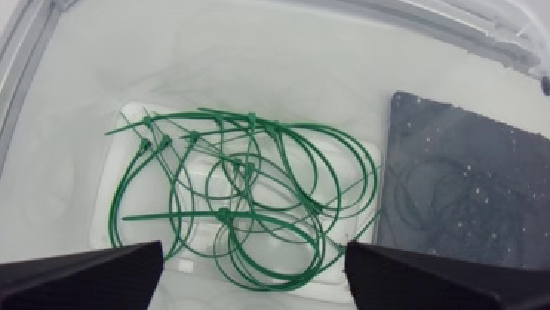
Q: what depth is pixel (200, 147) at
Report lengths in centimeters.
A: ~26.8 centimeters
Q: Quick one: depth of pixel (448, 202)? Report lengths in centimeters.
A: ~26.1 centimeters
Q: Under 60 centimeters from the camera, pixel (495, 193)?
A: yes
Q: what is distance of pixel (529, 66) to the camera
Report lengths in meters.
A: ~0.299 meters
